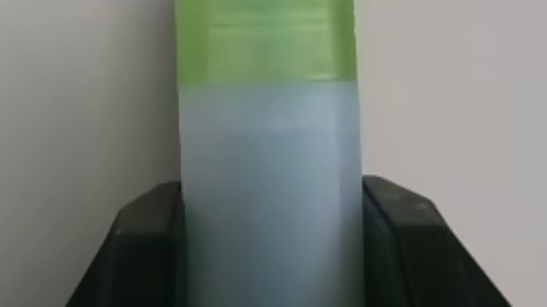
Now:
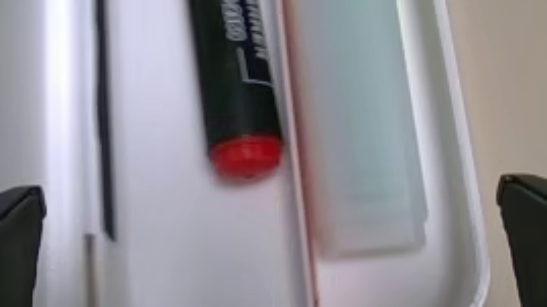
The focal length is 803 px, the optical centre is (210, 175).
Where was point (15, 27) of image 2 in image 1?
out of view
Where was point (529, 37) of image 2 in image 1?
out of view
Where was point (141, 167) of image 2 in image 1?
out of view
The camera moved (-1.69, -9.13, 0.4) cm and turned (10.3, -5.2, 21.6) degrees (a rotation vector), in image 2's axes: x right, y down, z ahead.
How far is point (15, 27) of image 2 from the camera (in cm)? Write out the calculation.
In image 1: out of view, so can't triangulate
Depth by eye ≈ 18.1 cm
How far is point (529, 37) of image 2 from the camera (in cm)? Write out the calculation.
In image 1: out of view, so can't triangulate
Depth by eye ≈ 19.0 cm
